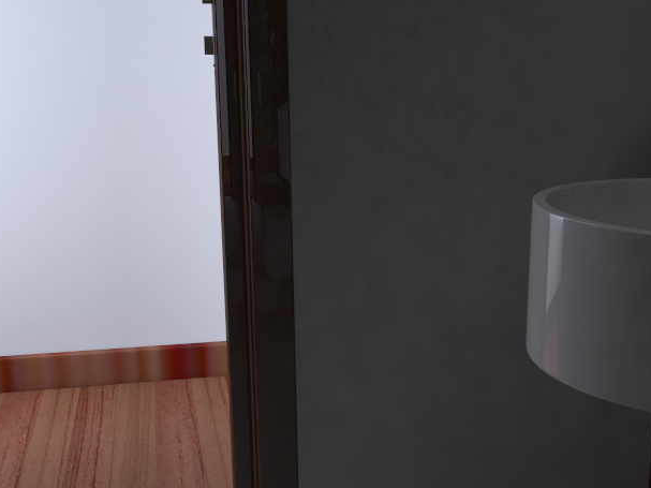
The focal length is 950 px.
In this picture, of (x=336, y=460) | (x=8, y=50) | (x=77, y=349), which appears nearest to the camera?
(x=336, y=460)

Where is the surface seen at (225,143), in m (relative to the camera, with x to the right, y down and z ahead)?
(-0.14, -0.14, 1.41)

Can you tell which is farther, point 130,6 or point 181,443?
point 130,6

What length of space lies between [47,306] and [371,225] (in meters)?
1.78

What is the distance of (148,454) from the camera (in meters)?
2.46

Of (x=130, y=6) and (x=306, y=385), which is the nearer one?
(x=306, y=385)

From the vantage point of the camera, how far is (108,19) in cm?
280

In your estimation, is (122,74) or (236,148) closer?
(236,148)

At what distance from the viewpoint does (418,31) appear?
1352mm

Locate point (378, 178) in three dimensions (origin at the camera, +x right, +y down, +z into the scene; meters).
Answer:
(0.08, -0.09, 1.38)

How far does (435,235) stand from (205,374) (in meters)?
1.75

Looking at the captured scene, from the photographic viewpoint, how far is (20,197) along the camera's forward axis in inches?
112

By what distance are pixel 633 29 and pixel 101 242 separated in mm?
1904

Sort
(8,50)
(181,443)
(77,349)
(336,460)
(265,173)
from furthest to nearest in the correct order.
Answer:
(77,349) → (8,50) → (181,443) → (336,460) → (265,173)

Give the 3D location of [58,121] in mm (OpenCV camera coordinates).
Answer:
(-756, -345, 2825)

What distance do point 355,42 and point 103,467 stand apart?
147cm

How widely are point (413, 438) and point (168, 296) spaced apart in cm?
163

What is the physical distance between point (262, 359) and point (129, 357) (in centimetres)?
165

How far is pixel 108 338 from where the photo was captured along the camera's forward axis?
2.97 metres

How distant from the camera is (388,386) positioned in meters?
1.45

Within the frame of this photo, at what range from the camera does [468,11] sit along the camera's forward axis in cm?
136

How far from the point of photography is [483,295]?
1.45 m

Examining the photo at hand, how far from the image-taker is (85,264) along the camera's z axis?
115 inches
